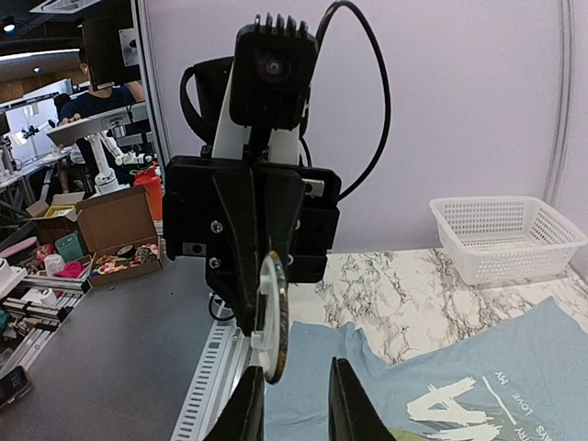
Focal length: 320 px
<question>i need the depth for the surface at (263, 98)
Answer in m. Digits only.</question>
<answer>0.140</answer>
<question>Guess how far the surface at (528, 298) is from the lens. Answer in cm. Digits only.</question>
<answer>50.7</answer>
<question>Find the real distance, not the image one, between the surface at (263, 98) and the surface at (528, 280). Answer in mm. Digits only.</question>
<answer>711</answer>
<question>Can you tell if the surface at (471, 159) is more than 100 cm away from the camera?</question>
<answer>no</answer>
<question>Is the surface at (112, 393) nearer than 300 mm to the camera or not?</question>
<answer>no</answer>
